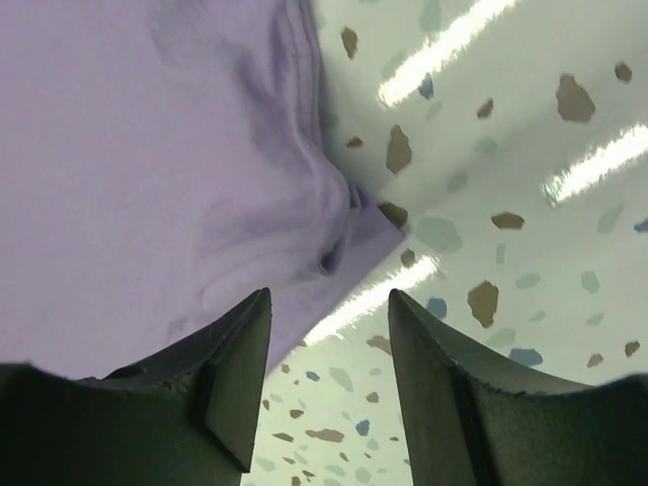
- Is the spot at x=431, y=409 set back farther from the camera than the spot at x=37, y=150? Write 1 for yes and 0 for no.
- 0
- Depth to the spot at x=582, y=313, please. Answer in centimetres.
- Maybe 18.8 cm.
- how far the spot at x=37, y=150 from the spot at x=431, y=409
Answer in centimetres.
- 33.2 cm
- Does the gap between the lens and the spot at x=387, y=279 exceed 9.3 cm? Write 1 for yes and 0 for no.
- 1
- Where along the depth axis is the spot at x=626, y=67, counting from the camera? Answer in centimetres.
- The depth is 14.9 cm.
